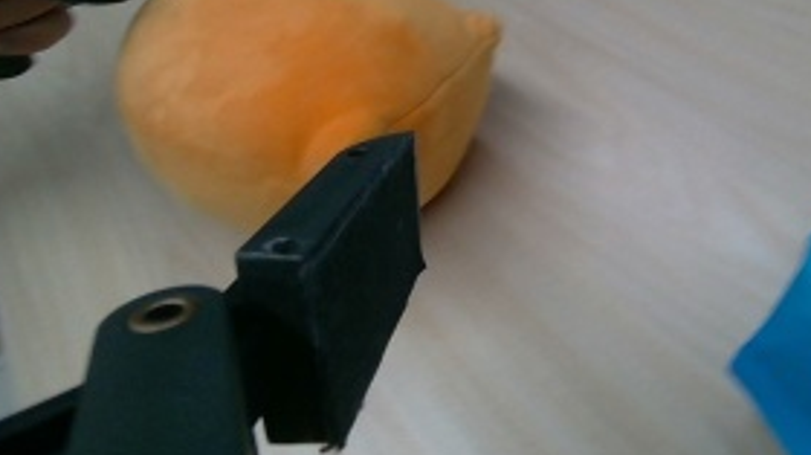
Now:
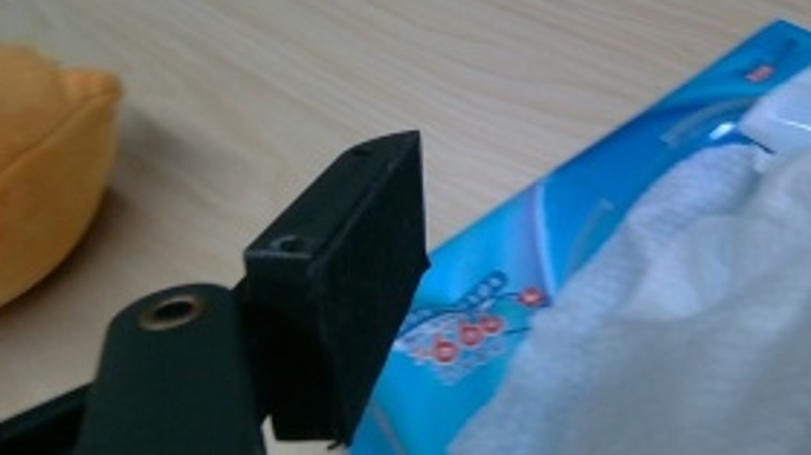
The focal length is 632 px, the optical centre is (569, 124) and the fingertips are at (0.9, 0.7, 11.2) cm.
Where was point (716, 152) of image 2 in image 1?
out of view
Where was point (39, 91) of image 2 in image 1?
[451, 26]
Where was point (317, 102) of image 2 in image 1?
[646, 65]
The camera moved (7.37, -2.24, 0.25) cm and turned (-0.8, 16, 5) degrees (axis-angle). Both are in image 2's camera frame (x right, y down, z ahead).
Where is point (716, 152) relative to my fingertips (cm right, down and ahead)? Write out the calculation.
Match in image 1: out of view, so can't triangulate
Depth: about 18.9 cm
Right of the camera = (x - centre x) * depth / focal length = (716 - 569) * 18.9 / 632 = 4.4 cm
Down from the camera = (y - centre y) * depth / focal length = (152 - 124) * 18.9 / 632 = 0.8 cm
Offset = (right, down, depth) - fingertips = (4.4, 0.8, 18.9) - (0.9, 0.7, 11.2) = (3.5, 0.1, 7.7) cm
If I closed now, would that point be between the fingertips? no
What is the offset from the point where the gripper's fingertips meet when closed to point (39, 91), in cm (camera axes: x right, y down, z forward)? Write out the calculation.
Match in image 1: (451, 26)
Lens distortion: small
Without the rotation = (451, 26) rotated by (0.8, -16, -5) degrees = (243, 27)
Parallax in x = 243 - 39 = 204 px
Pixels from centre = 243 - 569 = -326 px
Depth = (focal length * move right - pixels from centre * move ahead) / parallax = (632 * 7.37 - (-326) * 0.25) / 204 = (4657.84 - (-81.5)) / 204 = 4739.34 / 204 = 23.2 cm
Right of the camera: about -19.7 cm
Down from the camera: about -1.2 cm
Offset = (right, down, depth) - fingertips = (-19.7, -1.2, 23.2) - (0.9, 0.7, 11.2) = (-20.6, -1.9, 12.0) cm
If I closed now, would that point be between the fingertips? no
